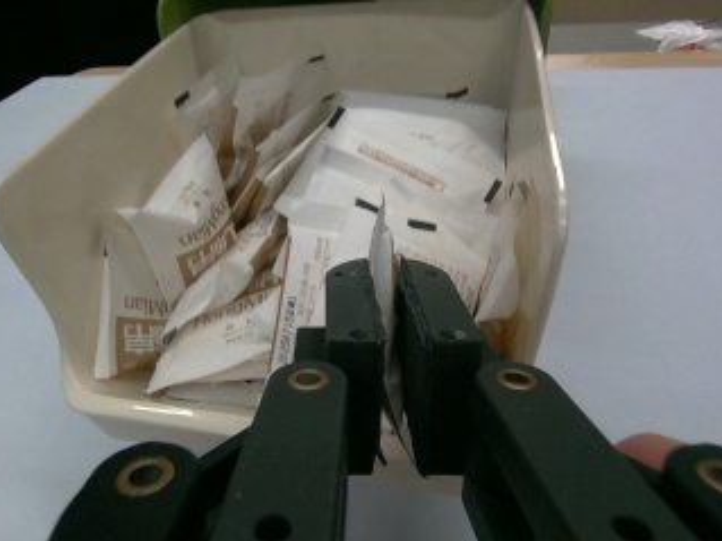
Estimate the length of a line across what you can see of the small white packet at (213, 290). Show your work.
Real span ≈ 6.1 cm
Edges: (166, 340), (282, 219)
Span in the image = √((282 − 166)² + (340 − 219)²) = 168 px
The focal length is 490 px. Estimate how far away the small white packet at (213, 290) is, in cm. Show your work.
Depth = focal length × real span ÷ span in the image = 490 × 6.1 ÷ 168 = 17.8 cm
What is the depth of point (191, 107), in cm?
19.0
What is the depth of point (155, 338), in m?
0.174
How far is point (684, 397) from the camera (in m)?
0.180
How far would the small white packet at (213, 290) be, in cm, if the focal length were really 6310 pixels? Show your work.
Depth = focal length × real span ÷ span in the image = 6310 × 6.1 ÷ 168 = 229.1 cm
